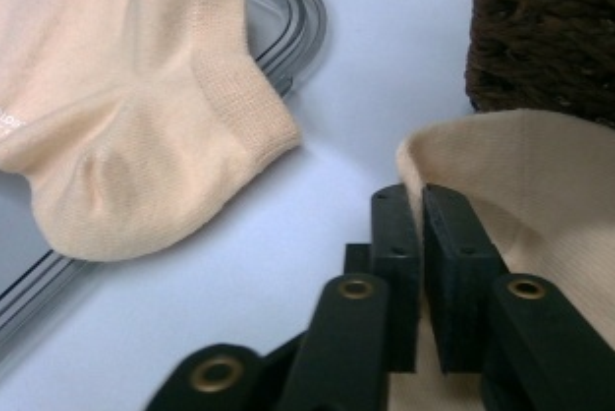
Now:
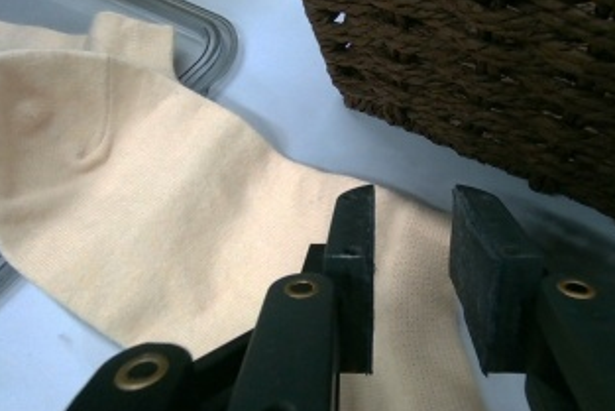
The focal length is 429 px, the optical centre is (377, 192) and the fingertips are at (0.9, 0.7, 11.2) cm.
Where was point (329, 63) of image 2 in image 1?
[476, 69]
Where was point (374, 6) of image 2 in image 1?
[604, 9]
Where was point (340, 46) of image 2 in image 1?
[503, 50]
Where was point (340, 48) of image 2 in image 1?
[502, 53]
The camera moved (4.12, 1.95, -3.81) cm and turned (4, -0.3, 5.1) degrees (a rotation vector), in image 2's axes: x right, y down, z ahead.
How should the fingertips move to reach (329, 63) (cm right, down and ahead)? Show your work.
Match in image 1: (476, 69)
Lens distortion: small
With the camera's turn undone = (476, 69) rotated by (-4, 0.3, -5.1) degrees = (467, 92)
Shift in x = 467 - 329 = 138 px
Pixels from centre = 467 - 377 = 90 px
Depth = (focal length * move right - pixels from centre * move ahead) / shift = (429 * 4.12 - 90 * (-3.81)) / 138 = (1767.48 - (-342.9)) / 138 = 2110.38 / 138 = 15.3 cm
Right of the camera = (x - centre x) * depth / focal length = (329 - 377) * 15.3 / 429 = -1.7 cm
Down from the camera = (y - centre y) * depth / focal length = (63 - 192) * 15.3 / 429 = -4.6 cm
Offset = (right, down, depth) - fingertips = (-1.7, -4.6, 15.3) - (0.9, 0.7, 11.2) = (-2.6, -5.3, 4.1) cm
Would the fingertips close on that exact spot? no
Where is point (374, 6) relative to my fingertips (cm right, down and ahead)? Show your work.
Match in image 1: (604, 9)
Lens distortion: small
With the camera's turn undone = (604, 9) rotated by (-4, 0.3, -5.1) degrees = (585, 24)
Shift in x = 585 - 374 = 211 px
Pixels from centre = 585 - 377 = 208 px
Depth = (focal length * move right - pixels from centre * move ahead) / shift = (429 * 4.12 - 208 * (-3.81)) / 211 = (1767.48 - (-792.48)) / 211 = 2559.96 / 211 = 12.1 cm
Right of the camera = (x - centre x) * depth / focal length = (374 - 377) * 12.1 / 429 = -0.1 cm
Down from the camera = (y - centre y) * depth / focal length = (6 - 192) * 12.1 / 429 = -5.2 cm
Offset = (right, down, depth) - fingertips = (-0.1, -5.2, 12.1) - (0.9, 0.7, 11.2) = (-1.0, -5.9, 0.9) cm
Would the fingertips close on that exact spot? no
